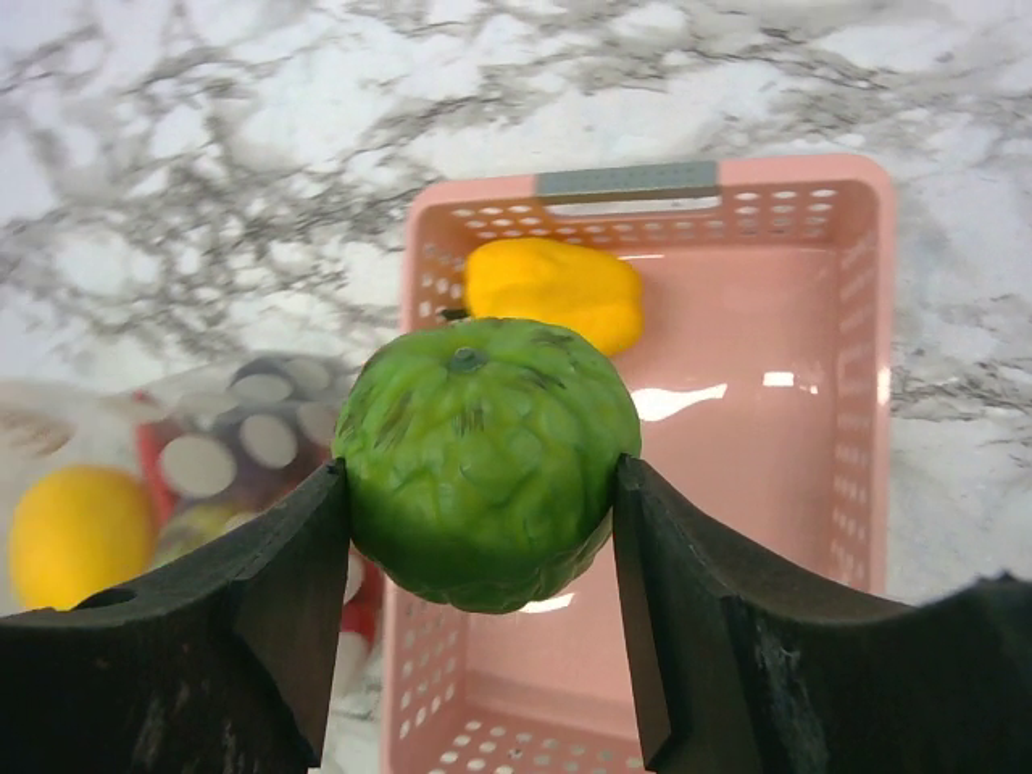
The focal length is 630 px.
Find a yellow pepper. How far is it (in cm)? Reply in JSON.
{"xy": [578, 289], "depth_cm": 30.3}
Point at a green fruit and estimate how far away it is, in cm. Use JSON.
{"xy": [486, 431], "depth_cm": 12.7}
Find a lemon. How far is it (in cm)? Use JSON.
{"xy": [84, 524], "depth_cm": 29.1}
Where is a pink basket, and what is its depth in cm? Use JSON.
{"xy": [753, 371], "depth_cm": 32.8}
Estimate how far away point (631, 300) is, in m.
0.310
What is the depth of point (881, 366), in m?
0.236
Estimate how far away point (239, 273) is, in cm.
44.1
